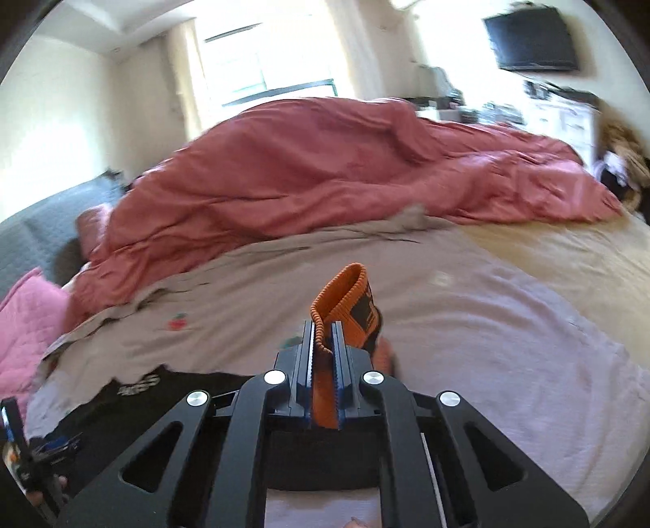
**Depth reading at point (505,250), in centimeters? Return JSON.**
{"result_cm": 36.7}

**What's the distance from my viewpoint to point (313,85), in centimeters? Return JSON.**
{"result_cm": 260.5}

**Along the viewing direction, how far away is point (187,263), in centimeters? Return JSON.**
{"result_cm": 61.0}

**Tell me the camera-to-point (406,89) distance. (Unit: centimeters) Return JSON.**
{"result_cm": 231.2}

